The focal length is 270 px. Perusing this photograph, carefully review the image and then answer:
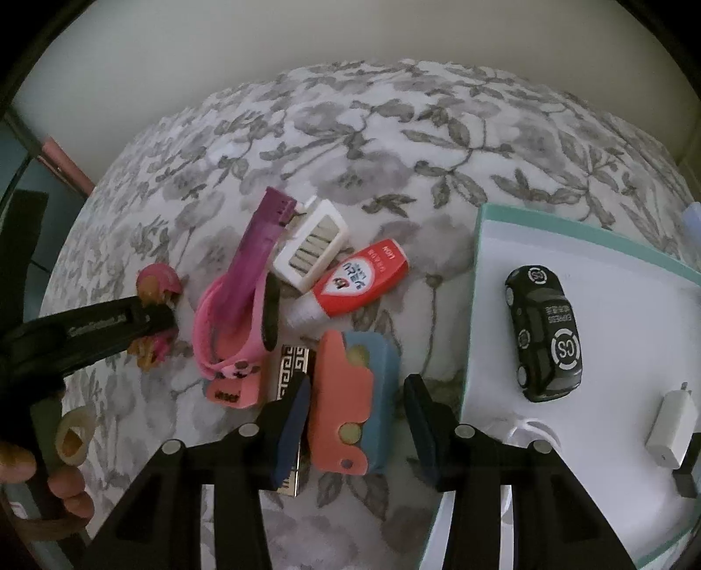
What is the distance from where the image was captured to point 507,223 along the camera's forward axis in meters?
0.13

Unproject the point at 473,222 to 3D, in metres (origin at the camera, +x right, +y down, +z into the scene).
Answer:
(0.077, -0.056, 0.158)

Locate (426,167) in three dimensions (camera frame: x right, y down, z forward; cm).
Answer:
(5.4, -10.7, 17.9)

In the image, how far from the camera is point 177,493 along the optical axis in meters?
0.05

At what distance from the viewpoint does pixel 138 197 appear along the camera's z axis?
277 mm

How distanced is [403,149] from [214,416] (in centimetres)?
24.2

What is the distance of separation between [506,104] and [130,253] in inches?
18.01

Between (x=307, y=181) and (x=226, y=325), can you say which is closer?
(x=226, y=325)

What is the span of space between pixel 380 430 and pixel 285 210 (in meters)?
0.11

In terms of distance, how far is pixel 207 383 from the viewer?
0.16 meters

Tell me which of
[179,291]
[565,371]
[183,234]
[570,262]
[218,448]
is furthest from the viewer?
[183,234]

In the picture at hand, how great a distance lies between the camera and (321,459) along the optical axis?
0.11 m

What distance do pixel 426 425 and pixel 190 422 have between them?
16.0 cm

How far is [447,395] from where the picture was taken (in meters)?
0.13

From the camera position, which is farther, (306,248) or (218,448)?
(306,248)

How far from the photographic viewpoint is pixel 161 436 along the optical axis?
0.495 ft

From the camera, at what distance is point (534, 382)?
104 millimetres
